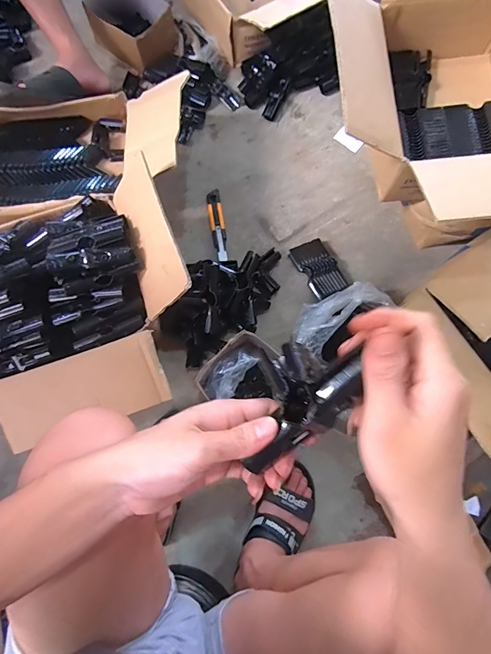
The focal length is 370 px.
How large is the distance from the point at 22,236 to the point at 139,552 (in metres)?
0.603

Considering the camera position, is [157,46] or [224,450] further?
[157,46]

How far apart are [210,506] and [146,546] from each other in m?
0.331

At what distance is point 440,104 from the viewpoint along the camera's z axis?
29.43 inches

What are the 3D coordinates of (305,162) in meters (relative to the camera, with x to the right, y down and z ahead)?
(0.143, -0.394, 0.884)

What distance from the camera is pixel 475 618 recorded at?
0.217 metres

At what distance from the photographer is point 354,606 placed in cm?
31.2

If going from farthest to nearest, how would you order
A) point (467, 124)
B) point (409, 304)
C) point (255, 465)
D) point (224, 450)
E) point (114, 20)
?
point (114, 20) > point (467, 124) > point (409, 304) > point (255, 465) > point (224, 450)

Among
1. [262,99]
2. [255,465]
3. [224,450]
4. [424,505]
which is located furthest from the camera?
[262,99]

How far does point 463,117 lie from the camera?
715 millimetres

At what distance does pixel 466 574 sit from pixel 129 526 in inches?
10.84

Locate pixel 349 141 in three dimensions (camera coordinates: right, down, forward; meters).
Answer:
(0.251, -0.449, 0.890)

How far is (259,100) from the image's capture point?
2.991ft

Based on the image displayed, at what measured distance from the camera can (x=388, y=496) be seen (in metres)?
0.232

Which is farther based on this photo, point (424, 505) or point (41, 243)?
point (41, 243)

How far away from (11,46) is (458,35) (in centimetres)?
105.0

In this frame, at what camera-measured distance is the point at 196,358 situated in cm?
75.8

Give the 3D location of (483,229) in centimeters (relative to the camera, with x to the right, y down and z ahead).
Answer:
(49.2, -20.2, 76.0)

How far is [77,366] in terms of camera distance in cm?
64.4

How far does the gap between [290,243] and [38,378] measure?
1.892 feet

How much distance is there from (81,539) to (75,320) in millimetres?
449

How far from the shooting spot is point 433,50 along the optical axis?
0.739m
